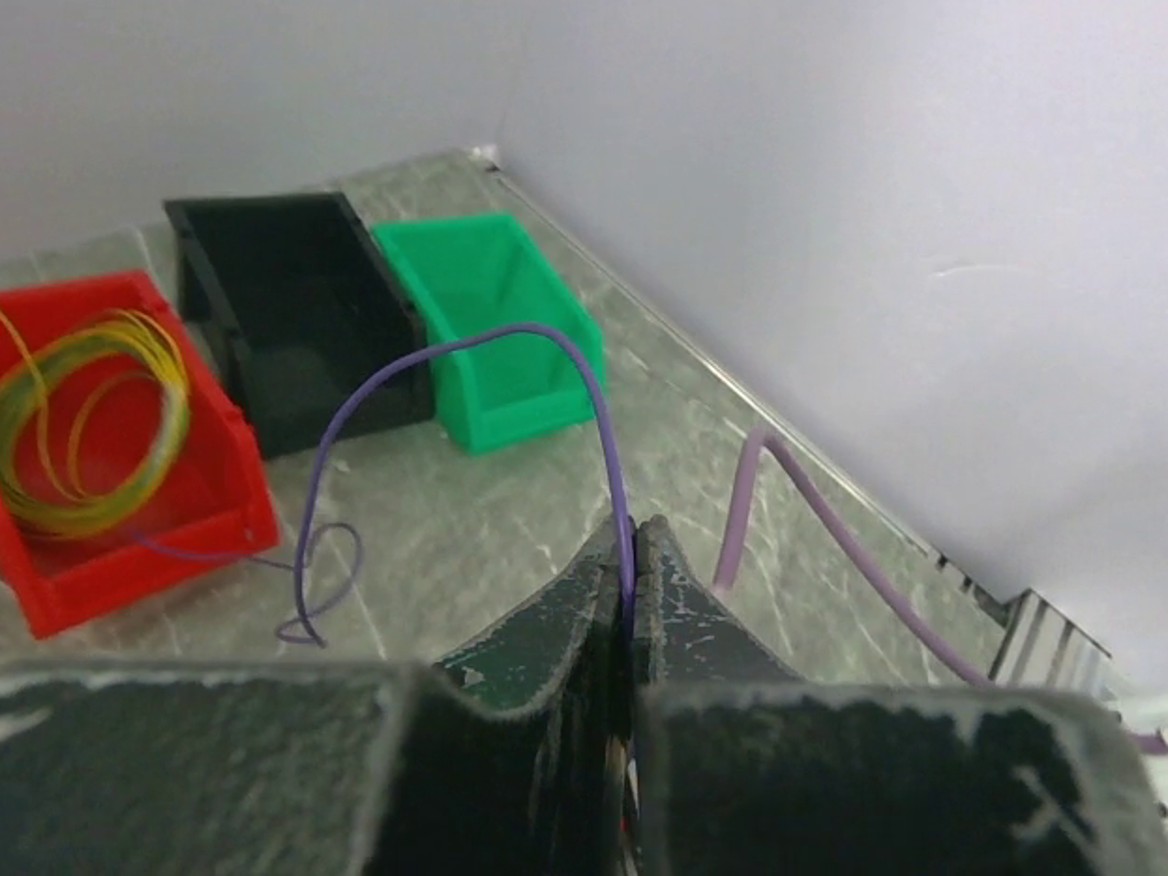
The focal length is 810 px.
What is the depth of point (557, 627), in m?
0.090
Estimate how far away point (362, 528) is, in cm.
52.1
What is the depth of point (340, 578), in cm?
49.3
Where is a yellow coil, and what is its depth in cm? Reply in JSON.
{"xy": [85, 514], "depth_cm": 42.4}
